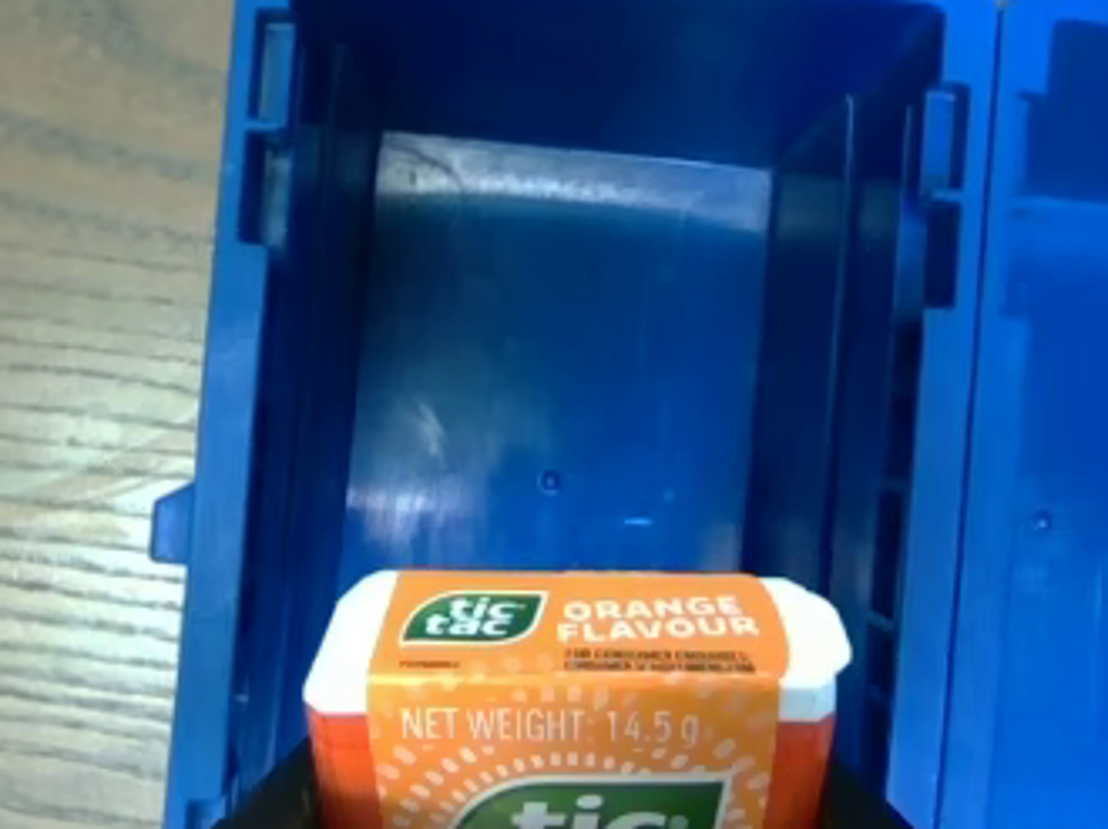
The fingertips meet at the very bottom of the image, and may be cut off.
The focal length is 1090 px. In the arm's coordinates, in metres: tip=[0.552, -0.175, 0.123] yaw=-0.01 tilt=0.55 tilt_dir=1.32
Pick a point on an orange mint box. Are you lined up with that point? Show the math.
Orange mint box: pixel (579, 773)
Where the gripper would land: (550, 807)
Offset right in the image ≈ 0.000 m
Offset up in the image ≈ 0.009 m
Image right, in the arm's axes = (cos(yaw), sin(yaw)) = (cos(-0.01), sin(-0.01)) = (1.000, -0.010)
Image up, in the arm's axes = (-sin(yaw), cos(yaw)) = (0.010, 1.000)
Move = offset right × image right + offset up × image up = 0.000 × (1.000, -0.010) + 0.009 × (0.010, 1.000) = (0.000, 0.009) m
New position = tip + move = (0.552, -0.175) + (0.000, 0.009) = (0.552, -0.166) m
Distance to move = √(0.000² + 0.009²) = 0.009 m
Lined up (within 0.02 m)? 0.009 < 0.02, so yes
